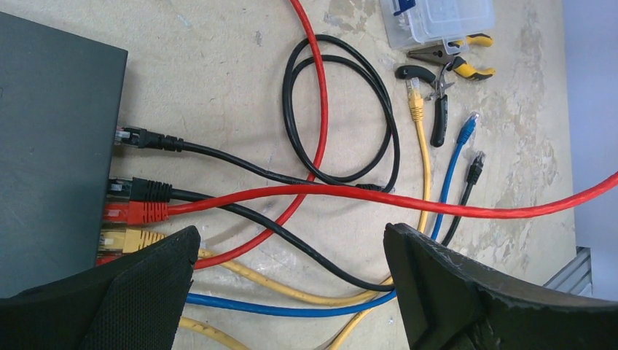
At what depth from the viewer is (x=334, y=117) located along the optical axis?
10.83 inches

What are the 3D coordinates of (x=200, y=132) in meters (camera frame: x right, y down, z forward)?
(-0.077, -0.031, 0.211)

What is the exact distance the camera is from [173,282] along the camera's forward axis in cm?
11.3

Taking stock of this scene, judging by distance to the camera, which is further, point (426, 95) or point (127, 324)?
point (426, 95)

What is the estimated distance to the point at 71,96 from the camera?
15.3cm

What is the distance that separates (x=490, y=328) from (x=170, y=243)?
101mm

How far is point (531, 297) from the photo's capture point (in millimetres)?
67

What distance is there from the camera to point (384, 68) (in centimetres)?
31.0

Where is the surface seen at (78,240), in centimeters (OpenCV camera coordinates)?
(-11.8, 3.2, 15.5)

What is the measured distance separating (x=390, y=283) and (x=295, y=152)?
162 millimetres

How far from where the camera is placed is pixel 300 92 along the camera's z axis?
25.6cm

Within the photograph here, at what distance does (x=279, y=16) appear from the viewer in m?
0.24

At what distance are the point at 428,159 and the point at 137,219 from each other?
0.28 metres

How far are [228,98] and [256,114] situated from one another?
2.3 cm

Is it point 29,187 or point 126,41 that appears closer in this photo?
point 29,187

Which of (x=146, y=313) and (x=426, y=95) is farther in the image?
(x=426, y=95)

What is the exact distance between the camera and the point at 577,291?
0.60 meters
